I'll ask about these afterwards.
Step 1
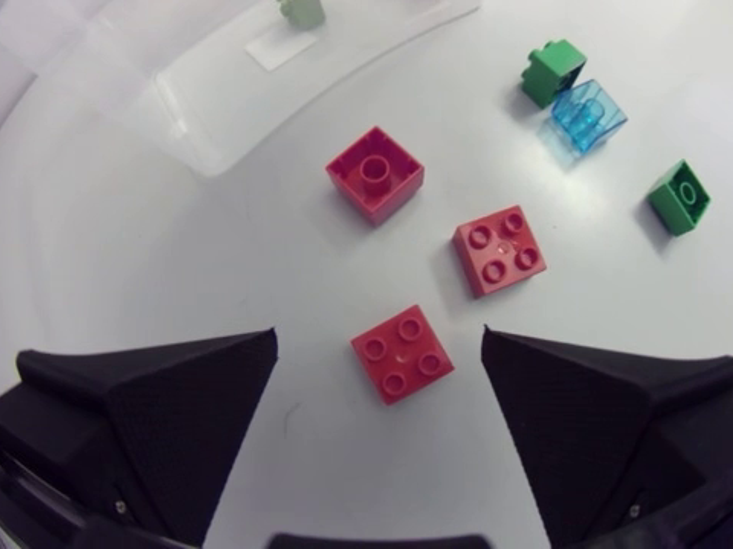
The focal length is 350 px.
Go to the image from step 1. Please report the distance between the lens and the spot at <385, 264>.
About 16.2 centimeters
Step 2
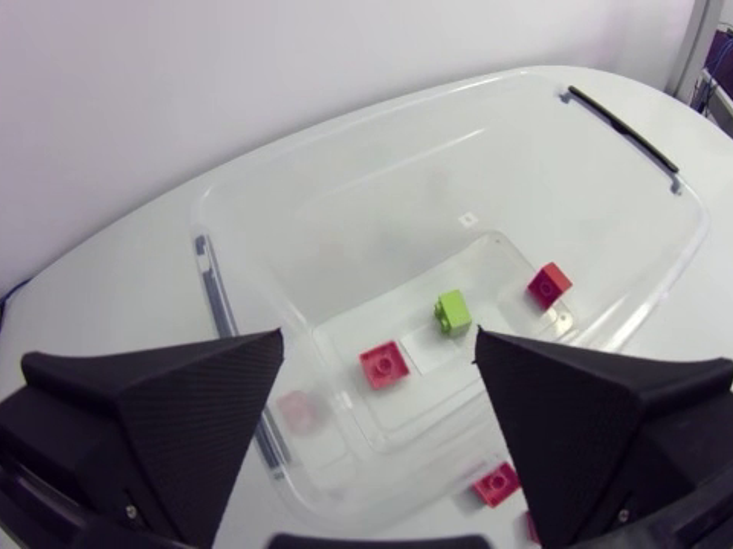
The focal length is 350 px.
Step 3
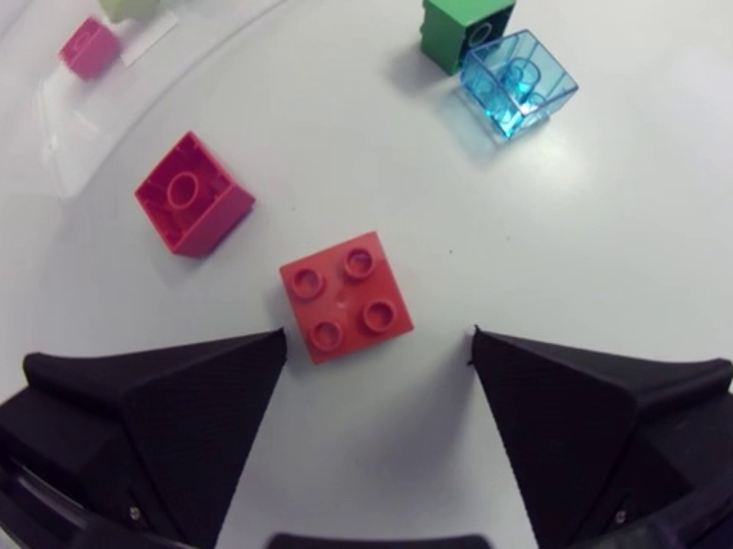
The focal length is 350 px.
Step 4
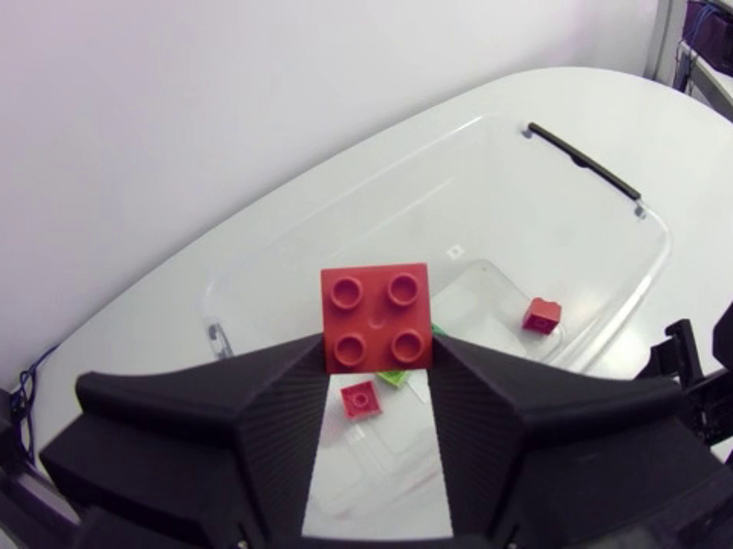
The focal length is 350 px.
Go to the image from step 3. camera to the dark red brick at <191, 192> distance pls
About 10.9 centimeters
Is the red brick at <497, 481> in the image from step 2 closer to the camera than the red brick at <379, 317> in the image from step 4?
Nope
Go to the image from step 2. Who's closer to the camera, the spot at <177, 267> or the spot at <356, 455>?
The spot at <356, 455>
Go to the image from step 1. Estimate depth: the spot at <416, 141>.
About 17.0 centimeters
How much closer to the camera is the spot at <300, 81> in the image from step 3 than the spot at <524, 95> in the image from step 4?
41.7 centimeters
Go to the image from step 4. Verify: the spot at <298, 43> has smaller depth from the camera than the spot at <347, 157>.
Yep
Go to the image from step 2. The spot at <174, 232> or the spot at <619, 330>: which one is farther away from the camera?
The spot at <174, 232>
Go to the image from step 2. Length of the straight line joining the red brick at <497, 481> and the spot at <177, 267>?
About 39.7 centimeters
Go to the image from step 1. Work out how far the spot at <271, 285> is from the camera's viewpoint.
About 16.6 centimeters
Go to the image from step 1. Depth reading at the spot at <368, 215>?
About 15.0 centimeters
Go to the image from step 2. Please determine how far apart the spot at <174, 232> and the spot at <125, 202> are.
About 13.1 centimeters
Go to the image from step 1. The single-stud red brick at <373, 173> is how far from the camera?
About 15.4 centimeters
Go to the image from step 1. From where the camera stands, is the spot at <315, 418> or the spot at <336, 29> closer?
The spot at <315, 418>
